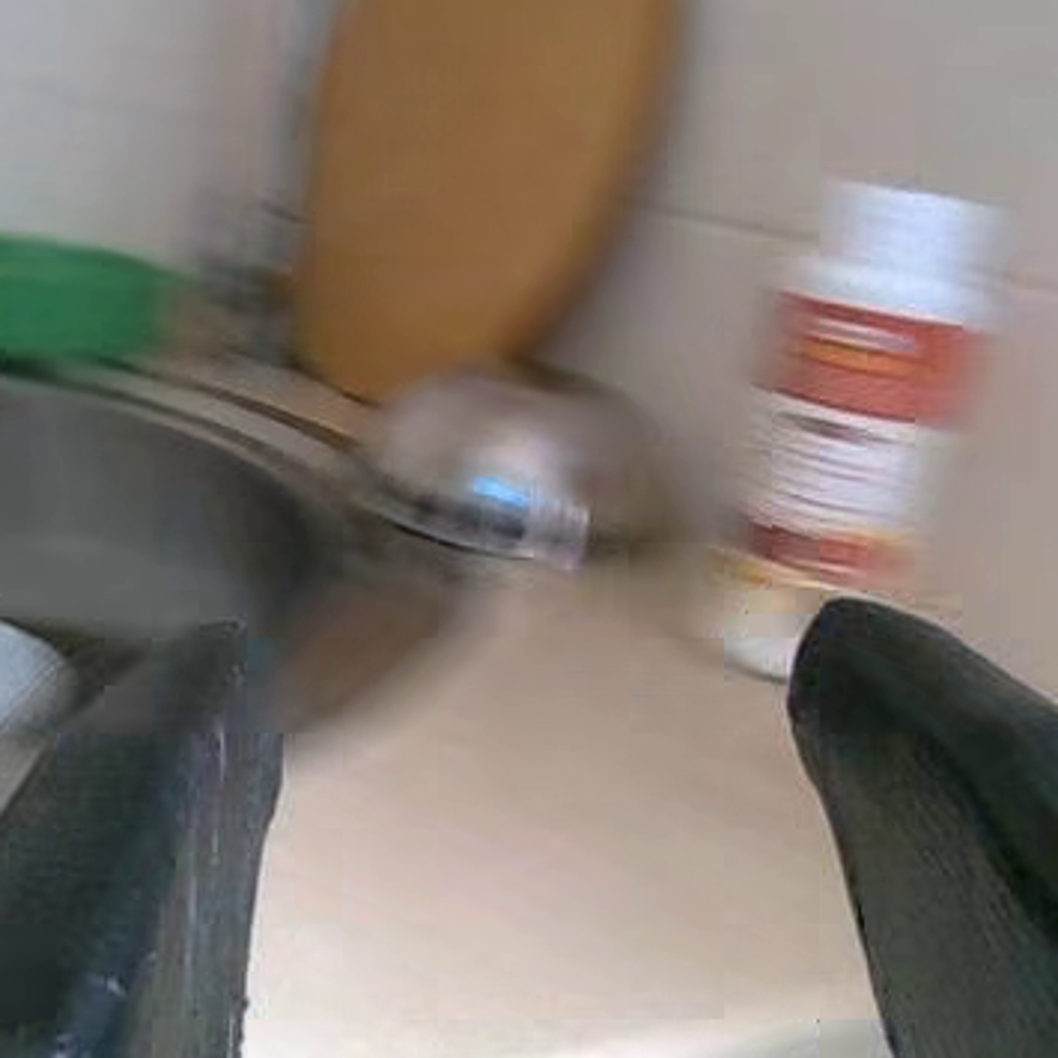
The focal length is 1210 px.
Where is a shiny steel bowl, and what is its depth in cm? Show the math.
Pixel: (502, 463)
Edges: (370, 437), (664, 486)
Size in pixels = sqrt((664 - 370)^2 + (486 - 437)^2) = 298 px
Real size: about 11.2 cm
Distance from the camera = focal length * real size / size in pixels = 1210 * 11.2 / 298 = 45.5 cm
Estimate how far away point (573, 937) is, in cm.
21.2
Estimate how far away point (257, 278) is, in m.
0.663
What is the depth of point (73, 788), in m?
0.069
